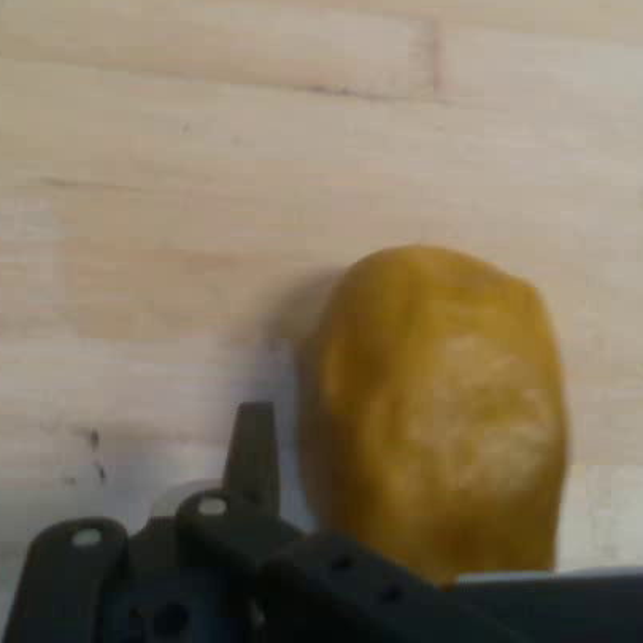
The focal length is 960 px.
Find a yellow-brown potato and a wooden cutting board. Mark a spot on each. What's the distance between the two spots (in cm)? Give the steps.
Yellow-brown potato: pixel (431, 365), depth ≈ 20.2 cm
Wooden cutting board: pixel (184, 94), depth ≈ 25.5 cm
Difference across the image ≈ 8.9 cm
Depth difference = 25.5 − 20.2 = 5.3 cm
Straight-line distance = √(difference across the image² + depth difference²) = √(8.9² + 5.3²) = 10.4 cm
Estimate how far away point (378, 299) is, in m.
0.21
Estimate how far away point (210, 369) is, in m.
0.24
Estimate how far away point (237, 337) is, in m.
0.24
